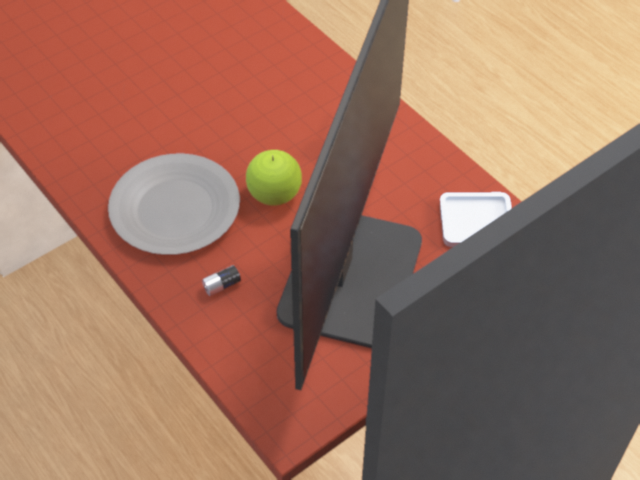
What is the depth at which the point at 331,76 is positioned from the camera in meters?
1.784

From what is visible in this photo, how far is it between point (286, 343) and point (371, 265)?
175mm

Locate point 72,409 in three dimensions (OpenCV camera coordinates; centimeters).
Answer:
(-52.6, 36.0, 224.9)

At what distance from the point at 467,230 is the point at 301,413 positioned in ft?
1.282

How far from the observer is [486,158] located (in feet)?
8.825

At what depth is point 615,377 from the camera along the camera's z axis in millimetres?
1375

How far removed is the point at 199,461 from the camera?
2.177 metres

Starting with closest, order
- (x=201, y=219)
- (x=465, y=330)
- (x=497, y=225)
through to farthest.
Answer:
(x=497, y=225)
(x=465, y=330)
(x=201, y=219)

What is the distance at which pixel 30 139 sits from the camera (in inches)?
66.71

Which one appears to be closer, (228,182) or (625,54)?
(228,182)

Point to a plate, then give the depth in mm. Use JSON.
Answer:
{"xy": [173, 203], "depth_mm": 1609}

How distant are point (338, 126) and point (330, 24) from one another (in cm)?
193.0

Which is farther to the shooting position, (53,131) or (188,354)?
(53,131)

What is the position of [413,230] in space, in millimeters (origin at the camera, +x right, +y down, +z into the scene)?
(139, -14, 1570)

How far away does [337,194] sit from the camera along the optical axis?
4.013 feet

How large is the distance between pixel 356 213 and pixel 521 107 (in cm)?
150.9

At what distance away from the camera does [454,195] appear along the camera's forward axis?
1609 millimetres

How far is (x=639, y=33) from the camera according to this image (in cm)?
298.0

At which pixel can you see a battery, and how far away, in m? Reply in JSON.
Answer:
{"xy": [221, 280], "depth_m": 1.497}
